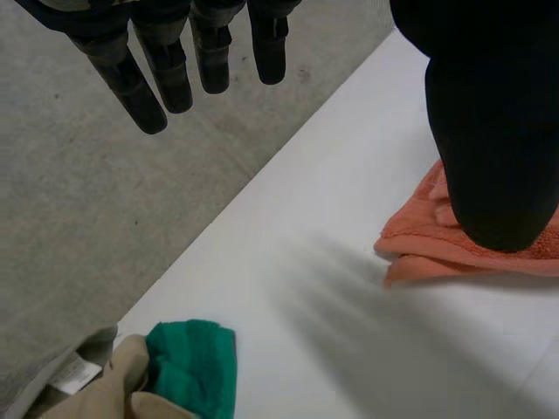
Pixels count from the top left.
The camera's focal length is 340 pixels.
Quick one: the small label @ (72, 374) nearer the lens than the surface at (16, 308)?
yep
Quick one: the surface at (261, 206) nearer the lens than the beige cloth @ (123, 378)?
nope
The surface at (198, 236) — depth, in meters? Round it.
0.65
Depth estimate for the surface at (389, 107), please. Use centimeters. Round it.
50
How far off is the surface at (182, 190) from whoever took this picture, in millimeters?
622
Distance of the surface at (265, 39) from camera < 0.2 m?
yep
